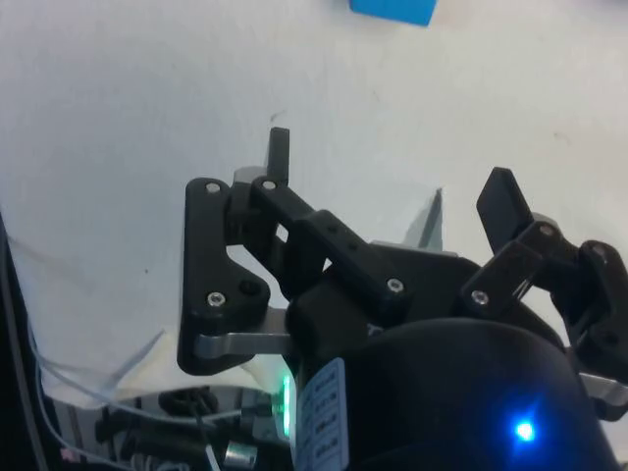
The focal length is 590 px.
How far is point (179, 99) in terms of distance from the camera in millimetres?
461

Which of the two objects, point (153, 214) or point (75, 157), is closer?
point (75, 157)

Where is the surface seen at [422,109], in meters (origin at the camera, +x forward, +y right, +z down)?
(0.469, 0.084, -0.107)

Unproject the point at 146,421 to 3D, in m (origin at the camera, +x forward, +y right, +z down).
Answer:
(0.738, -0.208, 0.215)

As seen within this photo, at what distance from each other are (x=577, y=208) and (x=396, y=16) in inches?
10.70

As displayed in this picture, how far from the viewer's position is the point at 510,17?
1.387 feet

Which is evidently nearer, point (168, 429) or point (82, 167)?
point (82, 167)

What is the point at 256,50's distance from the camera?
43.6cm

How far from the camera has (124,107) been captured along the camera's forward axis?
0.47 meters

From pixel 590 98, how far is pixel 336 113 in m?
0.20

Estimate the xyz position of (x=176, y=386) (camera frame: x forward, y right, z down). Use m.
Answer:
(0.690, -0.161, 0.161)

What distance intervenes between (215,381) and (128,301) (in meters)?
0.15

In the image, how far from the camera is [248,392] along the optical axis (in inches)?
28.31

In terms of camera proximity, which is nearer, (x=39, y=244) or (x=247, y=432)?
(x=39, y=244)

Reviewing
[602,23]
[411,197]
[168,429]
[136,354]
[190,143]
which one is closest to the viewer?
[602,23]

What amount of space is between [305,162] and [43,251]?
0.27m

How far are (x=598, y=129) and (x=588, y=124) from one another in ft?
0.03

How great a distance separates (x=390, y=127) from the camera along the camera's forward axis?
0.48 metres

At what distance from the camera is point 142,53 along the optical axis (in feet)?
1.43

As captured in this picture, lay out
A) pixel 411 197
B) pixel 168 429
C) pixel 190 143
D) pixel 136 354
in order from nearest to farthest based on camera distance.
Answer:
pixel 190 143, pixel 411 197, pixel 136 354, pixel 168 429

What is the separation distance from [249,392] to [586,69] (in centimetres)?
49.5

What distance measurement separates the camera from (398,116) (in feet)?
1.55

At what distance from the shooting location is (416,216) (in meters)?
0.54
